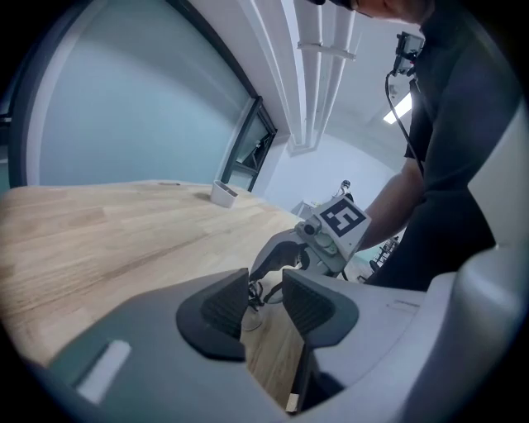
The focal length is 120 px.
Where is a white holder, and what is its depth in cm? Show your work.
Location: (224, 193)
Edges: (212, 189), (234, 200)
Span in pixels = sqrt((234 - 212)^2 + (200 - 189)^2) = 25 px
Actual span: about 11.9 cm
Depth = focal length * actual span / span in pixels = 120 * 11.9 / 25 = 57.1 cm
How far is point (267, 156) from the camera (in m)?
2.425
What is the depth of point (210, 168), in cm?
134.8
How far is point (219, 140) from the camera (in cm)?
124.7
